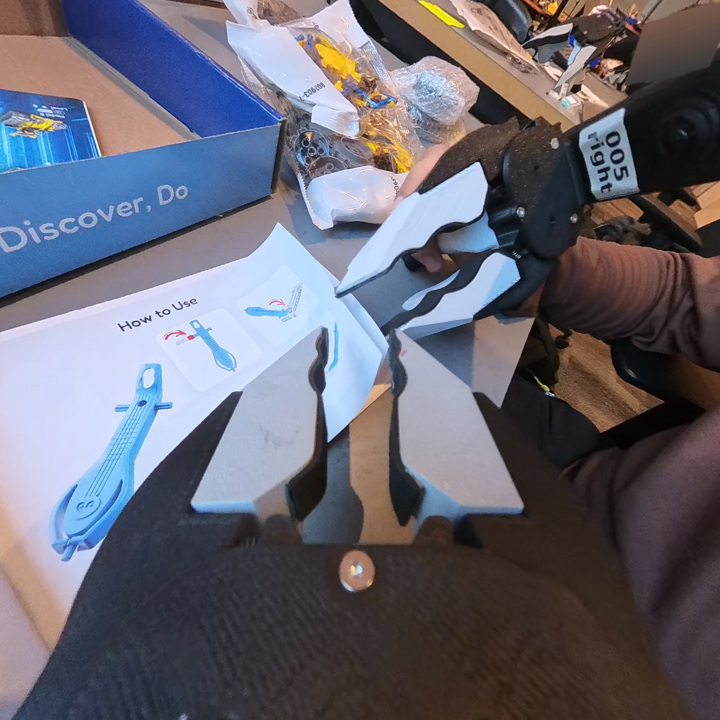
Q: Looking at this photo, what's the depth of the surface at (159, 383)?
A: I'd say 14.9 cm.
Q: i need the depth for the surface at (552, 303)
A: It's 31.1 cm away.
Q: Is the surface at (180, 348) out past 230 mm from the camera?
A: no
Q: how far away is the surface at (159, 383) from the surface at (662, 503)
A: Just about 34.8 cm.
